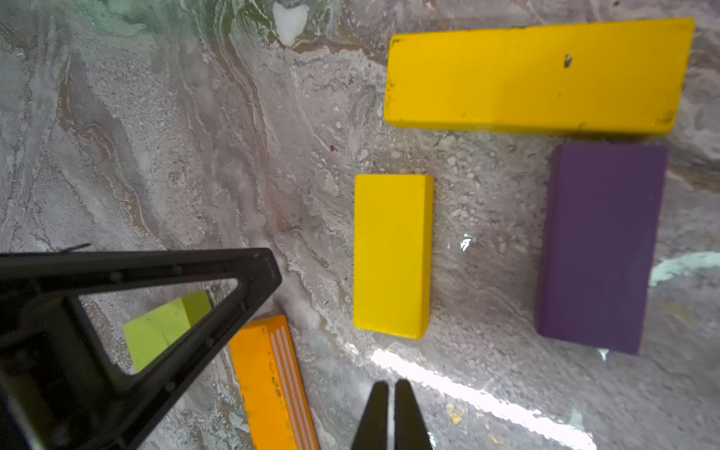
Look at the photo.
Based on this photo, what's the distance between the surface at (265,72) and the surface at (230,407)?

7.0 inches.

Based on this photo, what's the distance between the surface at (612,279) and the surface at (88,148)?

12.1 inches.

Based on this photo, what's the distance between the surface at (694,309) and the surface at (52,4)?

15.3 inches.

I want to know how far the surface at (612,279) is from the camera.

3.5 inches.

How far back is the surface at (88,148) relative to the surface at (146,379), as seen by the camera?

4.8 inches.

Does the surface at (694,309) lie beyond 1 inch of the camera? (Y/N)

Y.

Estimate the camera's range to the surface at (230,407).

7.5 inches.

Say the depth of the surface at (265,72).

6.3 inches.

